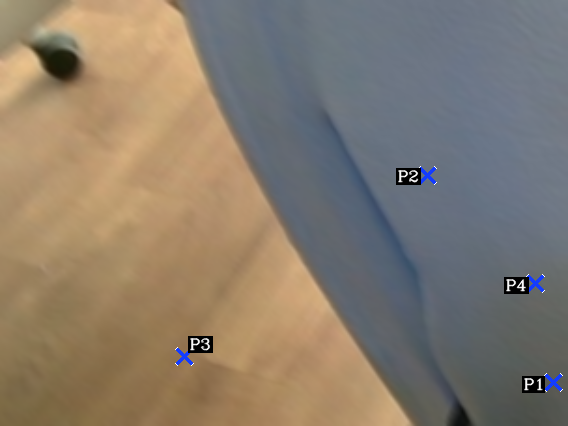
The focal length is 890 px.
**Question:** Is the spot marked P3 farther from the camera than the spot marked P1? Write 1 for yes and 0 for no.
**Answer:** 1

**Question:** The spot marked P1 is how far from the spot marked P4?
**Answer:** ~0.010 metres

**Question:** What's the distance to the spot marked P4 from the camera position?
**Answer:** ~0.074 metres

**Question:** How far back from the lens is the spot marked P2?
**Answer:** ~0.078 metres

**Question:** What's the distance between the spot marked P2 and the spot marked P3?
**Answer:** ~0.776 metres

